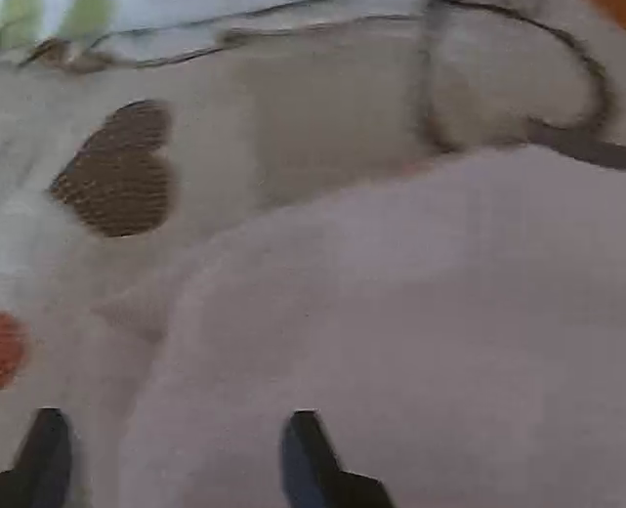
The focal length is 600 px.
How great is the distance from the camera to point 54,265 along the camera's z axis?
0.860ft

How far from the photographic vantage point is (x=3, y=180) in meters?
0.293

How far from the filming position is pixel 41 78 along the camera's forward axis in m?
0.324

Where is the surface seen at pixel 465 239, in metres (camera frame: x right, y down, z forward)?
(0.053, -0.005, 0.203)

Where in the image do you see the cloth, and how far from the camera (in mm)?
(458, 377), 175 mm

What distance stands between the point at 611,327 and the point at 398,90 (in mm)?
149

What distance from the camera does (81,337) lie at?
0.790 feet

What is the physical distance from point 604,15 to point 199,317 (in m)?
0.269

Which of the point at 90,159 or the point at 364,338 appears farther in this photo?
the point at 90,159

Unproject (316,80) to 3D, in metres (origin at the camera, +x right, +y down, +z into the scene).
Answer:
(0.004, -0.084, 0.286)

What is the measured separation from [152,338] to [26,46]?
21.9 centimetres

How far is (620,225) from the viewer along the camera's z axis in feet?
0.647

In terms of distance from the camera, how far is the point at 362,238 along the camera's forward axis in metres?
0.208

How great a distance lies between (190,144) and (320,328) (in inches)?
5.27

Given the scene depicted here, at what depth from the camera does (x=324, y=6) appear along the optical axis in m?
0.306

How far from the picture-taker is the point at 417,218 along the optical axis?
210 mm

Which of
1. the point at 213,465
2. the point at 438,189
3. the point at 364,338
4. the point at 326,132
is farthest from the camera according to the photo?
the point at 326,132
